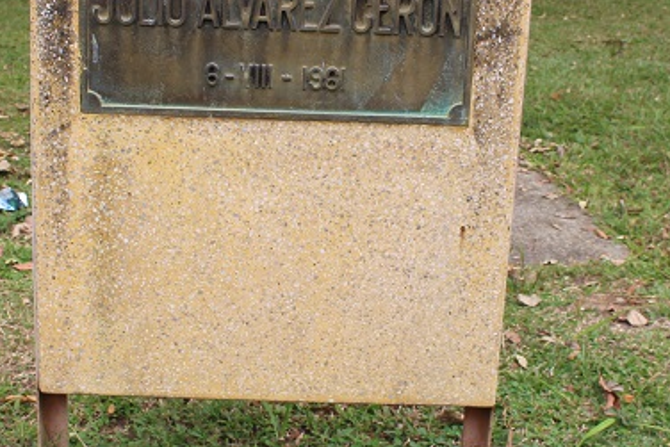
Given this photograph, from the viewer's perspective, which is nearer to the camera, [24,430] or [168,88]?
[168,88]

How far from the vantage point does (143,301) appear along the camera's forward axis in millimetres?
3043

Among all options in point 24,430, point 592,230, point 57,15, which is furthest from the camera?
point 592,230

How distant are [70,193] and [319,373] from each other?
0.74 m

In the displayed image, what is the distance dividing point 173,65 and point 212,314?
610 mm

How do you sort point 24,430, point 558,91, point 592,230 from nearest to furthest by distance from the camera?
1. point 24,430
2. point 592,230
3. point 558,91

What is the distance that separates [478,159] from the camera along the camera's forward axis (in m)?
2.95

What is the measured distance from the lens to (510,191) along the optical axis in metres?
2.97

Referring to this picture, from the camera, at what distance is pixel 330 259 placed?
3.04m

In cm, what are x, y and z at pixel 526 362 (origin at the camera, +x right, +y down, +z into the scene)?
(60, 44, 403)

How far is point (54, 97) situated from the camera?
287cm

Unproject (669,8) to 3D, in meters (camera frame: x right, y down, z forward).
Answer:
(2.95, -1.91, 11.20)

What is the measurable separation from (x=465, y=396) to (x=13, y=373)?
149 cm

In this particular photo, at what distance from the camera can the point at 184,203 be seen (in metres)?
2.98

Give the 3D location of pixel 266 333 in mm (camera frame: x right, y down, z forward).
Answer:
(-166, 267, 3081)

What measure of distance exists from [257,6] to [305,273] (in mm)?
649

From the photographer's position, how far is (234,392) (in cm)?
312

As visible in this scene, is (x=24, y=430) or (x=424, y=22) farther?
(x=24, y=430)

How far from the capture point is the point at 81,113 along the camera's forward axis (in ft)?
9.47

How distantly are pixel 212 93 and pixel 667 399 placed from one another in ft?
5.63

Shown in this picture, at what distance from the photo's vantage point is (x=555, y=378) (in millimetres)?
3918

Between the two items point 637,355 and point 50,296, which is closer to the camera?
point 50,296

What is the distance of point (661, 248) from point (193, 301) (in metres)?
2.54
